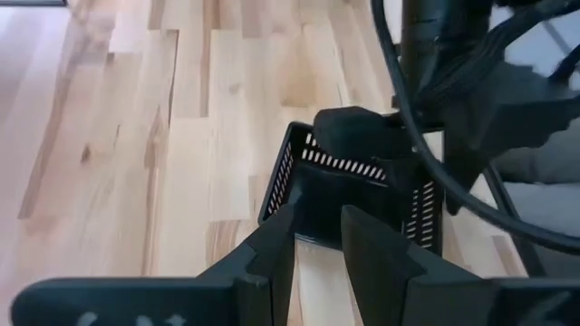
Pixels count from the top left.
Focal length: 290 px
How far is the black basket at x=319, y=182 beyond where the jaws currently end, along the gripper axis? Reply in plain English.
In the pointing direction, the distance still to close between the jaws and the black basket at x=319, y=182 is 0.216 meters.
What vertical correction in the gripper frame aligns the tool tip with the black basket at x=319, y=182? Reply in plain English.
The gripper's vertical error to the black basket at x=319, y=182, expressed in its own frame, is 0.078 meters down.
